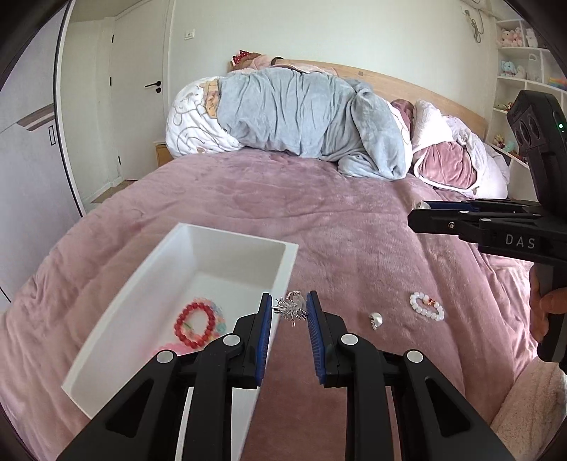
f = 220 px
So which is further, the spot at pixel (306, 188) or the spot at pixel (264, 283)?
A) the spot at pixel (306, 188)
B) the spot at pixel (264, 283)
A
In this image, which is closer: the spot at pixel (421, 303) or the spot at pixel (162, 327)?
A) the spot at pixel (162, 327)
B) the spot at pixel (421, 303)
A
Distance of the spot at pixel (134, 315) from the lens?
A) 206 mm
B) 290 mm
A
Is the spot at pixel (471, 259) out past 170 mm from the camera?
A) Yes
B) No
A
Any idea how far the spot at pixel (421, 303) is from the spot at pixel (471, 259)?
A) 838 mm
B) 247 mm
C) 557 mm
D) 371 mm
B
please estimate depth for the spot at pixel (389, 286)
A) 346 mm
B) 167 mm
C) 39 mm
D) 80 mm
A
